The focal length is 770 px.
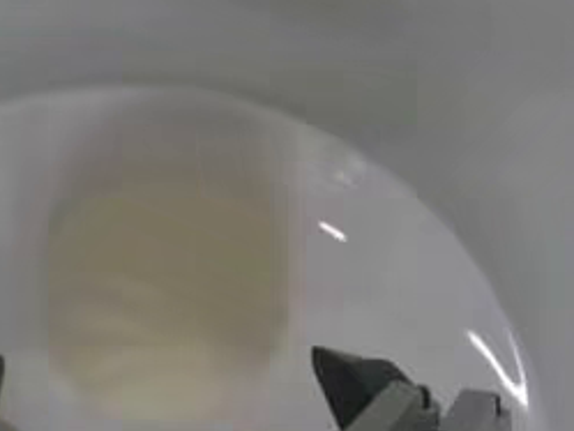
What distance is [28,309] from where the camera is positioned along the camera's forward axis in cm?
23.4

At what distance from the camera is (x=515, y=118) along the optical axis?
12.74 inches

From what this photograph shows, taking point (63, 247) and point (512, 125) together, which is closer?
point (63, 247)

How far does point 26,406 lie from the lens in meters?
0.235

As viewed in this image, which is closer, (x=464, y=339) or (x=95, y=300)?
(x=95, y=300)

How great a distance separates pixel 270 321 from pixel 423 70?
0.113m

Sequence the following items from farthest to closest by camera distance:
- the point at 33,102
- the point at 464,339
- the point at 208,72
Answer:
the point at 464,339
the point at 208,72
the point at 33,102

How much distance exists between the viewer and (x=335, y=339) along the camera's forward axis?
28.2cm

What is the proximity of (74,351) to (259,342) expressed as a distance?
6.5 centimetres

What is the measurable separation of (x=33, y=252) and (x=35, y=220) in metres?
0.010

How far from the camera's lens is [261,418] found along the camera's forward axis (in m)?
0.272

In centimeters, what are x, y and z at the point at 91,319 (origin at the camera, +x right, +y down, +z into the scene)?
(-6.4, 3.4, 24.3)

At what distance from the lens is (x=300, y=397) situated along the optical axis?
0.911 feet

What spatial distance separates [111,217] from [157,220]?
16 millimetres

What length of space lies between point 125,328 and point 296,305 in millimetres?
61

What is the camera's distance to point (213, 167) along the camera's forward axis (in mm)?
257

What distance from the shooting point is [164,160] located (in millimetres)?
249

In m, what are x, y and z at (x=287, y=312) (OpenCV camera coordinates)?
(-0.001, 0.034, 0.274)

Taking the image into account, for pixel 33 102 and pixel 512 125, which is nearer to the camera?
pixel 33 102

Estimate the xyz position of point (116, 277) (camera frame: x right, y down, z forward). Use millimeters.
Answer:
(-56, 21, 246)

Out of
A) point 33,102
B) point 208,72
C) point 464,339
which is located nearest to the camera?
point 33,102

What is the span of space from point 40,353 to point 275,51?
13.3cm

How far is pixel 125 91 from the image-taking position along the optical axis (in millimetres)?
248
